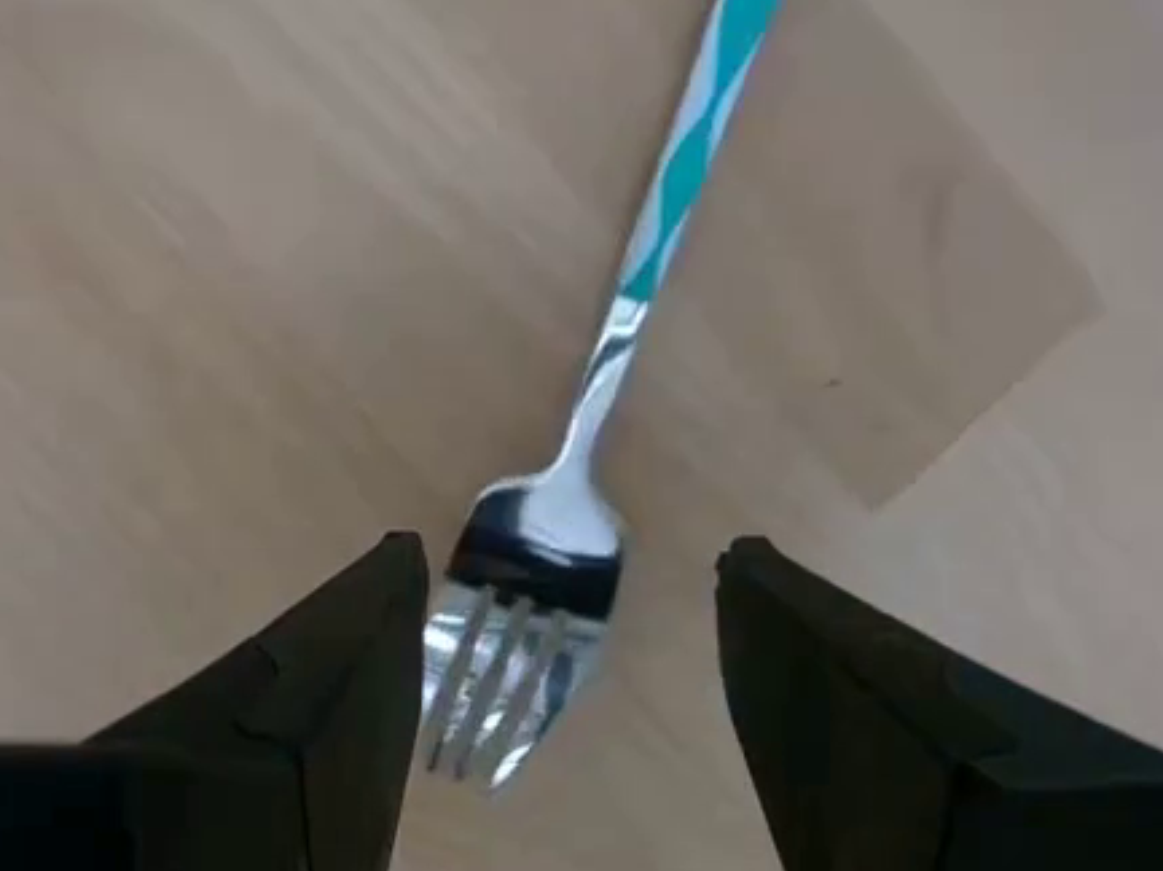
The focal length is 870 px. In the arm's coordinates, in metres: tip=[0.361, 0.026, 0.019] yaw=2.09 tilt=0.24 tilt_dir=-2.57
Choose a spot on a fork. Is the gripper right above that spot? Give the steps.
Fork: at (519, 619)
Where the gripper would land: (566, 534)
Error right in the image ≈ -0.007 m
Error up in the image ≈ -0.012 m
Image right, in the arm's axes = (cos(yaw), sin(yaw)) = (cos(2.09), sin(2.09)) = (-0.496, 0.868)
Image up, in the arm's axes = (-sin(yaw), cos(yaw)) = (-0.868, -0.496)
Move = error right × image right + error up × image up = -0.007 × (-0.496, 0.868) + (-0.012) × (-0.868, -0.496) = (0.014, 0.000) m
New position = tip + move = (0.361, 0.026) + (0.014, 0.000) = (0.375, 0.026) m
Distance to move = √(0.014² + 0.000²) = 0.014 m
Lined up (within 0.02 m)? 0.014 < 0.02, so yes
